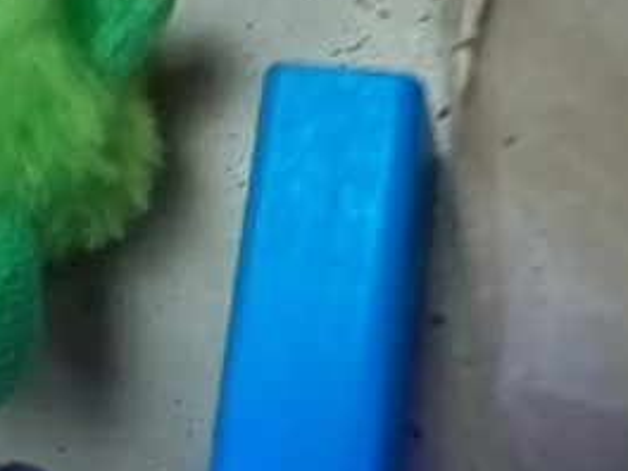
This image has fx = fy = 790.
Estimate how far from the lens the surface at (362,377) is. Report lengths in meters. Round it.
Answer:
0.07
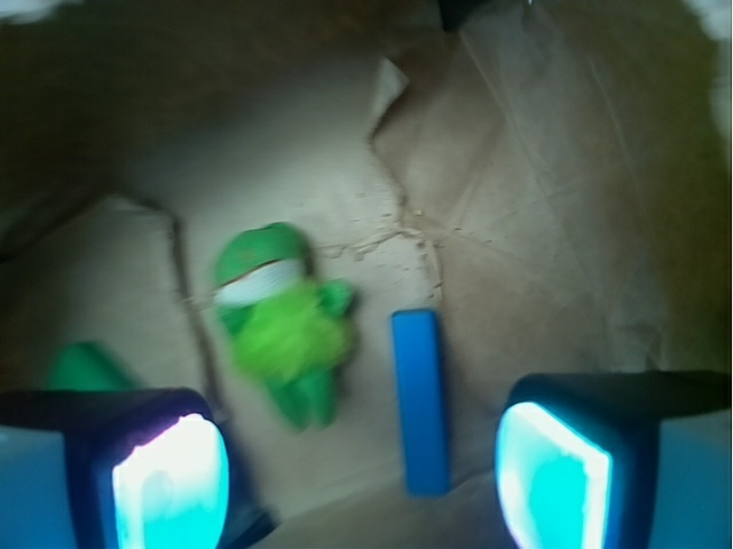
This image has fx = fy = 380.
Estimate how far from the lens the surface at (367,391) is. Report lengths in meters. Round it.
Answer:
0.17
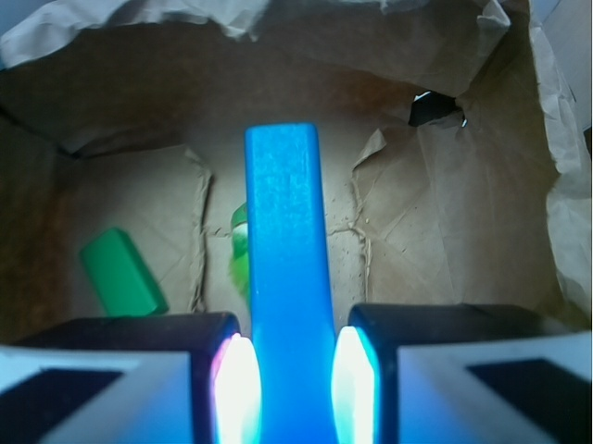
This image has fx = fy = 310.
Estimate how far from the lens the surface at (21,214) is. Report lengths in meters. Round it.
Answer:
0.20
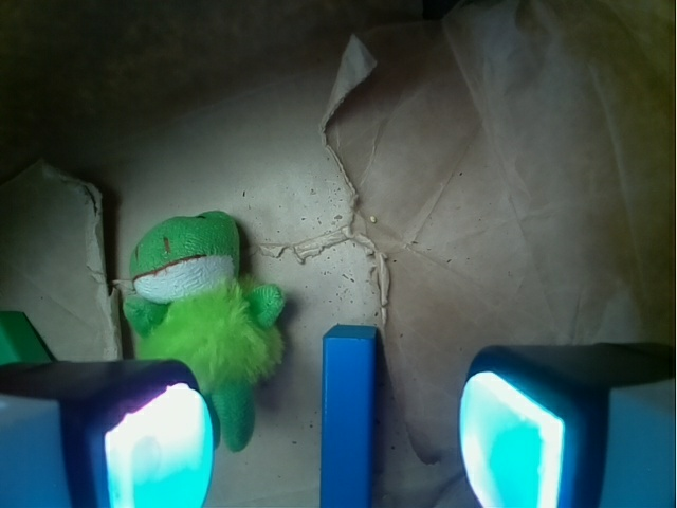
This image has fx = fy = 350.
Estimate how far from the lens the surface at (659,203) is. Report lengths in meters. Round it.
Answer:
0.09
